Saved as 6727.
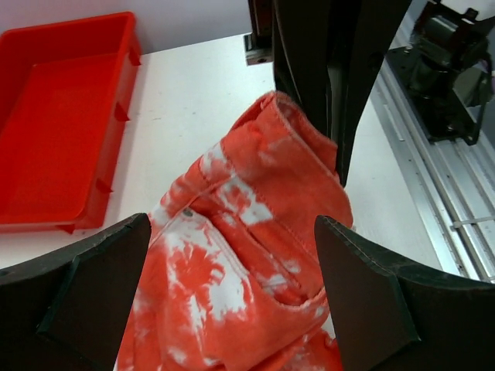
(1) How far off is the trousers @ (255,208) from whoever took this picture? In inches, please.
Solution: Depth: 7.0 inches.
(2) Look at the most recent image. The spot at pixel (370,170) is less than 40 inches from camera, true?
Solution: Yep
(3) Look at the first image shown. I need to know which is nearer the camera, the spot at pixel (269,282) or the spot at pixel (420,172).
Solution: Going with the spot at pixel (269,282).
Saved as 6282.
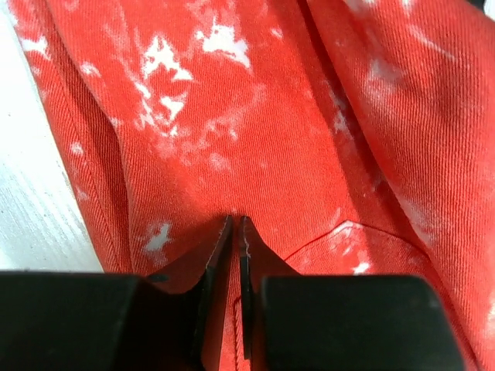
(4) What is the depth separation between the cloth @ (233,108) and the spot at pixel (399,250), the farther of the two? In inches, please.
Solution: Estimated 1.4 inches.
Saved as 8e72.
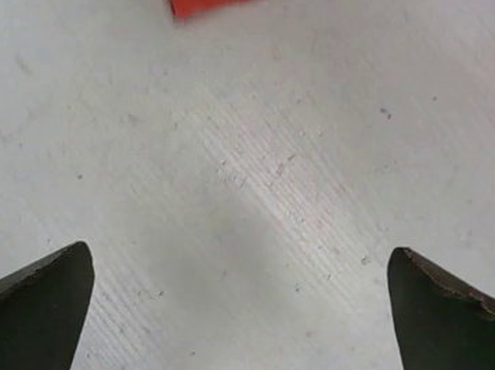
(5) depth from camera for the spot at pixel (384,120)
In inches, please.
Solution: 11.1 inches or so.
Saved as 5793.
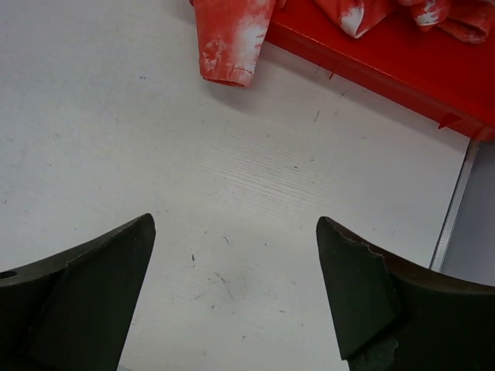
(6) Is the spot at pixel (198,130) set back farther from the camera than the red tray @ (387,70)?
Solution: Yep
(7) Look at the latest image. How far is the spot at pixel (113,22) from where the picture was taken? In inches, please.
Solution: Somewhere near 15.1 inches.
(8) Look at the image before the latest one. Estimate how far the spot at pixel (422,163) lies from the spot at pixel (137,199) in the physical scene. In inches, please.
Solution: ~5.8 inches
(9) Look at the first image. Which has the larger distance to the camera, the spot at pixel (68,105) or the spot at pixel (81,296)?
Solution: I'd go with the spot at pixel (68,105).
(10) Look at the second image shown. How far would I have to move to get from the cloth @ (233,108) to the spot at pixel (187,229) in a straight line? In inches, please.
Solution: I get 2.3 inches.
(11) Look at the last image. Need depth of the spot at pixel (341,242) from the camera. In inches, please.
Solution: 4.4 inches or so.
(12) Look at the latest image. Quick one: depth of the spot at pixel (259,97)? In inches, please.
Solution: Maybe 14.8 inches.
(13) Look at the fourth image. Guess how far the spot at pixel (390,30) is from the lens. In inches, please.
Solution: About 14.8 inches.
